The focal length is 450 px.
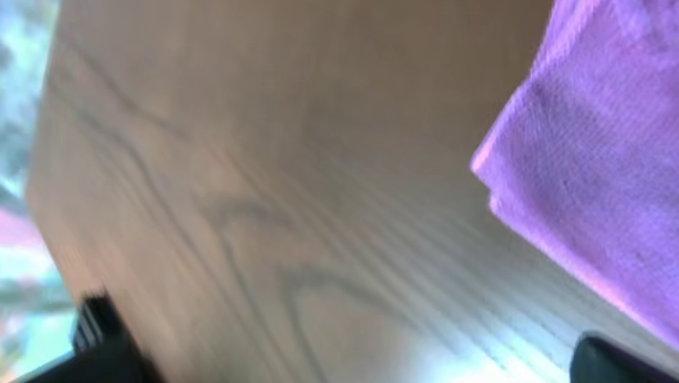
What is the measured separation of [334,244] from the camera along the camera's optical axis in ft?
0.826

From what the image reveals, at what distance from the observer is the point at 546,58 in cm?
13.6

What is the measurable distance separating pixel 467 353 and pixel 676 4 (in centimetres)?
14.7

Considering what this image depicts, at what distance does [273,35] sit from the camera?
0.991ft

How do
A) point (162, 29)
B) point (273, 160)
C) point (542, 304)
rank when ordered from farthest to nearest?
point (162, 29) > point (273, 160) > point (542, 304)

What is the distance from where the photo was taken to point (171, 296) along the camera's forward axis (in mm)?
372

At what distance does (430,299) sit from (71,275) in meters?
0.489

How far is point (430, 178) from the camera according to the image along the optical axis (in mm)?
213

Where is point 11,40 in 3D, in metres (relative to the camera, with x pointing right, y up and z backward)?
(-0.600, 0.275, -0.834)

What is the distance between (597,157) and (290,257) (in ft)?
0.613

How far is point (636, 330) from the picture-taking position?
152mm

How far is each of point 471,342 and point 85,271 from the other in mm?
464

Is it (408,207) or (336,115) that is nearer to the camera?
(408,207)

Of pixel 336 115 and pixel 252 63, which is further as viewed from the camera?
pixel 252 63

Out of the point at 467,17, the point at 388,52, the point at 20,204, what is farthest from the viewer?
the point at 20,204

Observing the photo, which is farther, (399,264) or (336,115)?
(336,115)

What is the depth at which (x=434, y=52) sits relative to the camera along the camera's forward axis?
0.711ft

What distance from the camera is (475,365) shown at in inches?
7.51

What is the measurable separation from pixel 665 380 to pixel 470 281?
126 mm

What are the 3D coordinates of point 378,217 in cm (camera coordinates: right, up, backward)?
(2.0, -1.3, -23.2)

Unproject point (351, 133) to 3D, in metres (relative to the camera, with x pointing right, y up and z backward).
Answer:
(0.007, 0.032, -0.249)

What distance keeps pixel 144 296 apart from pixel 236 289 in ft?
0.460

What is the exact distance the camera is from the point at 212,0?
357 millimetres
